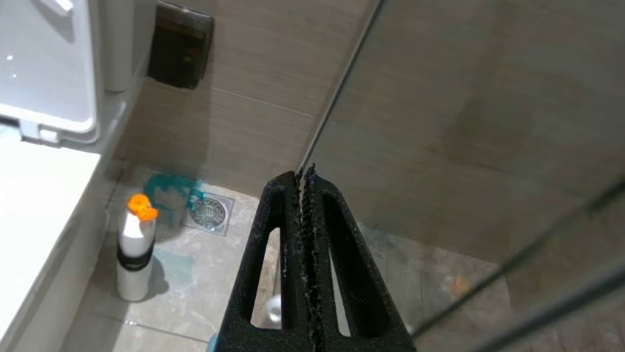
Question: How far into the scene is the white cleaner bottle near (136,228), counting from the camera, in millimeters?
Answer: about 716 mm

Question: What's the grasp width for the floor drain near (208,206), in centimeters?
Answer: about 9.1 cm

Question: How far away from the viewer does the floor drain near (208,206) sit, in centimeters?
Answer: about 106.7 cm

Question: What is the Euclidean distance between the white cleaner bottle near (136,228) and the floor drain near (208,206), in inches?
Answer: about 14.2 in

